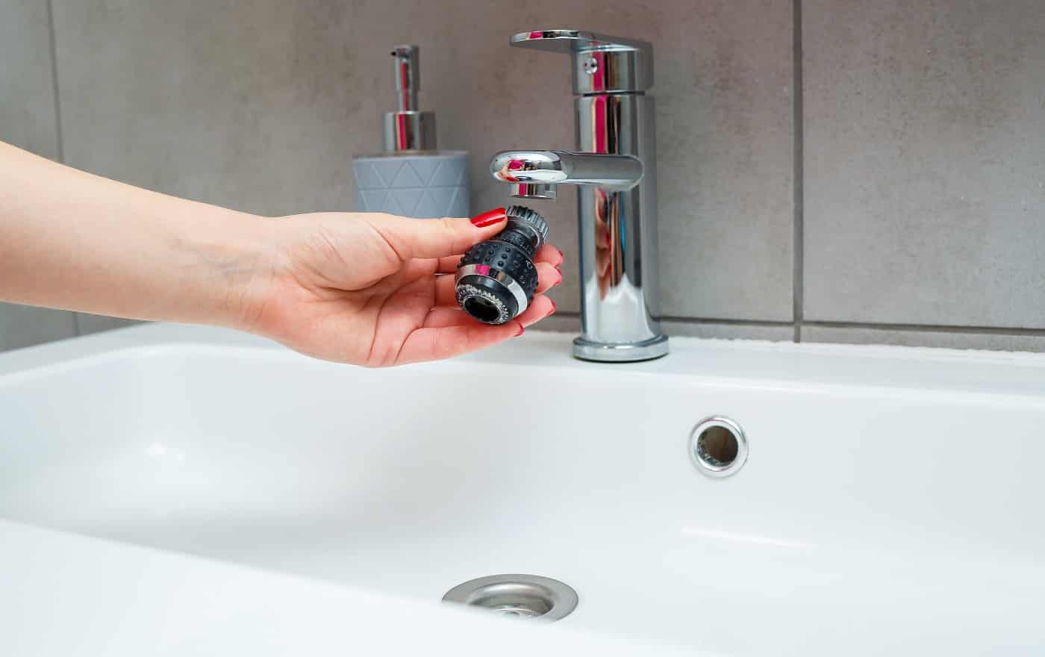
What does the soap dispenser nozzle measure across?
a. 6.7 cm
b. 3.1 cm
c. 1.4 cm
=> b
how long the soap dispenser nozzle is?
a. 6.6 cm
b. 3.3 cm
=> a
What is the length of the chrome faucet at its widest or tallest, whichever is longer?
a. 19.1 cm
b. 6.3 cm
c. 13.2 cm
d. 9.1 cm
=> a
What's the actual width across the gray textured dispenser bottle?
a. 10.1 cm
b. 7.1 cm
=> b
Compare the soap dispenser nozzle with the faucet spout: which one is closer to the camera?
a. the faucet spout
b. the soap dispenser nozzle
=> a
